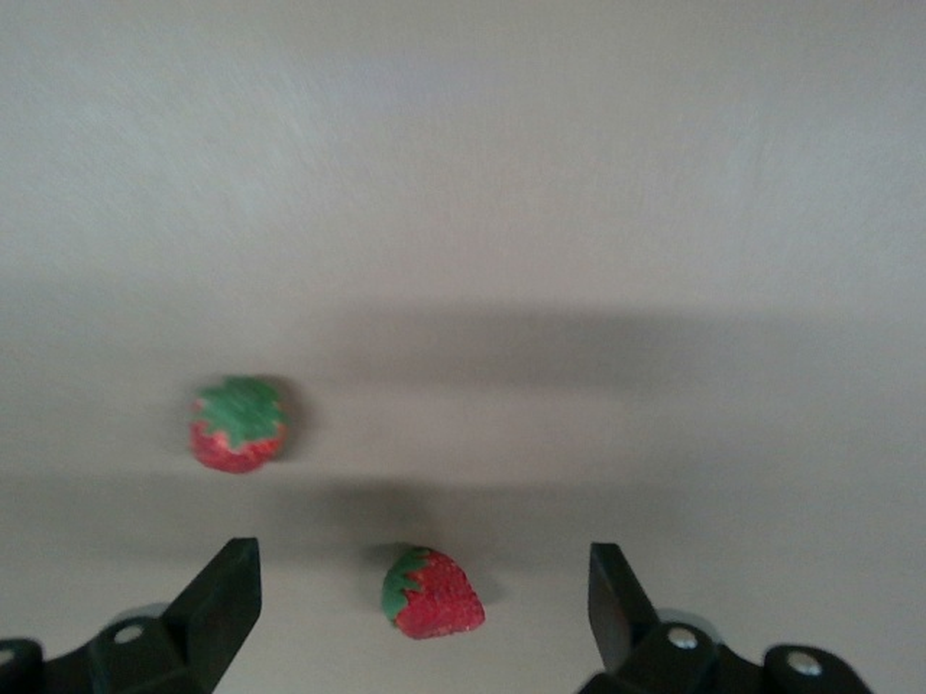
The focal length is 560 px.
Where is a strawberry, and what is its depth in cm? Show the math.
Position in the image: (428, 596)
Edges: (403, 555), (447, 633)
Size in pixels = sqrt((447 - 403)^2 + (633 - 555)^2) = 90 px
Physical size ≈ 3.3 cm
Distance = focal length * physical size / size in pixels = 560 * 3.3 / 90 = 20.5 cm
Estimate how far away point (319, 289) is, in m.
0.206
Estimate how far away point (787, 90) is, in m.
0.205
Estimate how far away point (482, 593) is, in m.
0.236
